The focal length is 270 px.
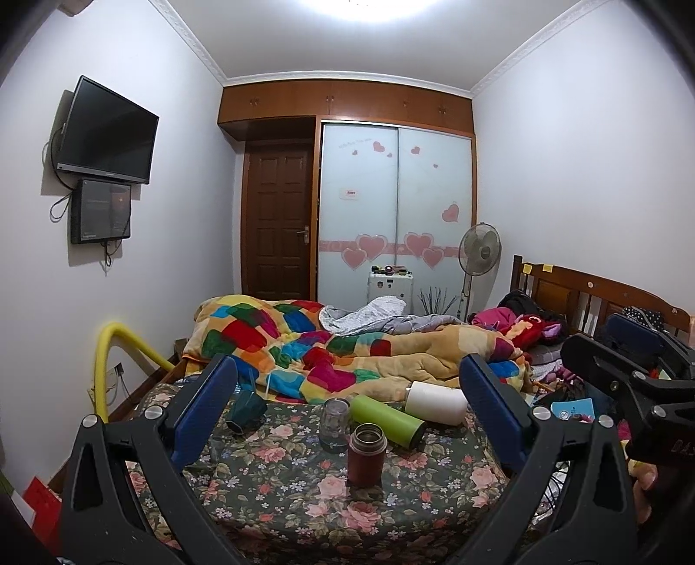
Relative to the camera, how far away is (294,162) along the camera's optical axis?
2859 millimetres

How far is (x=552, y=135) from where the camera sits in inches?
44.68

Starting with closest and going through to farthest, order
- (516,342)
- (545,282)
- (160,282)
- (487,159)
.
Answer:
(516,342) < (545,282) < (160,282) < (487,159)

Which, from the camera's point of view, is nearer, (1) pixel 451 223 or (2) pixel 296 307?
(2) pixel 296 307

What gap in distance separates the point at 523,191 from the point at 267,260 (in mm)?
2707

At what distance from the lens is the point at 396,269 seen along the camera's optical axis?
88.79 inches

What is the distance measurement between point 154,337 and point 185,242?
0.830 meters

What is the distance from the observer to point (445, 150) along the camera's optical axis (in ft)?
7.480

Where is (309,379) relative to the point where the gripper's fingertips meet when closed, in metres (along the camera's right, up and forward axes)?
(-0.124, -0.282, 0.673)

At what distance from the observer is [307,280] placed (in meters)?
3.081

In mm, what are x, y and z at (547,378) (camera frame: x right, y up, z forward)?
(925, -461, 928)

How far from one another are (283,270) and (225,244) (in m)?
0.750

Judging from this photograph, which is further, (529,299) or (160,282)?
(160,282)

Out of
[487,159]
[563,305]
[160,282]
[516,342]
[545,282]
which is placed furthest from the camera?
[487,159]

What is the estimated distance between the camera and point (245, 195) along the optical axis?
9.493 ft

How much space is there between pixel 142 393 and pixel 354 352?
1.365m

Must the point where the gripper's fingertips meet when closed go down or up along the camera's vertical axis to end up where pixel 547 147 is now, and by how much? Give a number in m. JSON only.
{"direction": "up", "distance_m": 0.896}

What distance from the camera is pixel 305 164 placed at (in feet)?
9.399

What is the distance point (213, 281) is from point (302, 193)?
1385 mm

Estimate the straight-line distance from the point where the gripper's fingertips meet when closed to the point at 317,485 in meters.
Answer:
0.400

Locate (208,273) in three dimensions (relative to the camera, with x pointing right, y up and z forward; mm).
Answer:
(-1356, 66, 2333)

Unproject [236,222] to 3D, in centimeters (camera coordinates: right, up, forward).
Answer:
(-133.5, 68.7, 294.0)

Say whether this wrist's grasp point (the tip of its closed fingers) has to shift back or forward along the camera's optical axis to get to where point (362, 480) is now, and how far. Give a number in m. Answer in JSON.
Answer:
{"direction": "forward", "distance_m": 0.223}

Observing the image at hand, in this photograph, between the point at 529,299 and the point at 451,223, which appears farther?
the point at 451,223

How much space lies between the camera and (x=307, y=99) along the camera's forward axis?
83.35 inches

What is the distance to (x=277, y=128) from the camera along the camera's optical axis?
2.429 meters

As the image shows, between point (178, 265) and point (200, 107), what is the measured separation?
1.406 meters
